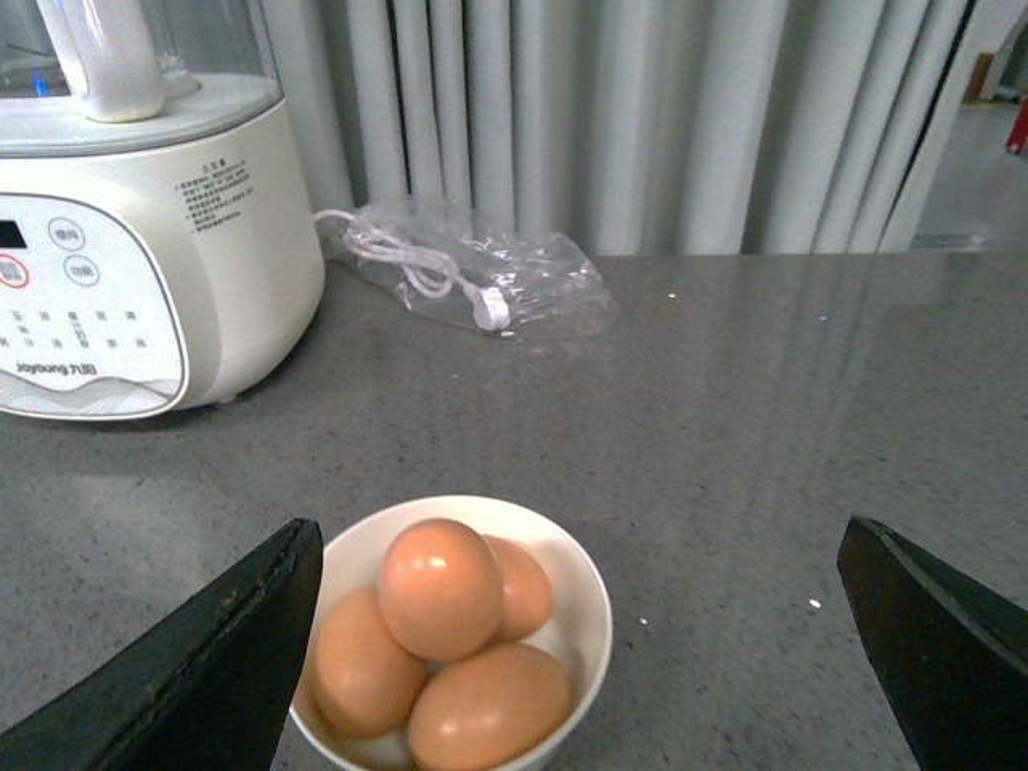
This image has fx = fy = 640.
What is the real-world size of the egg at 370,681 at its longest, in centimetres? Roughly is fine.
Answer: 5
At what distance from the camera does the egg at 370,681 appear, in centimetres? Roughly is fine.
Answer: 21
how far apart the egg at 370,681 and the white bowl at 575,635
(Unit: centimetres) Roughly is fine.
Answer: 8
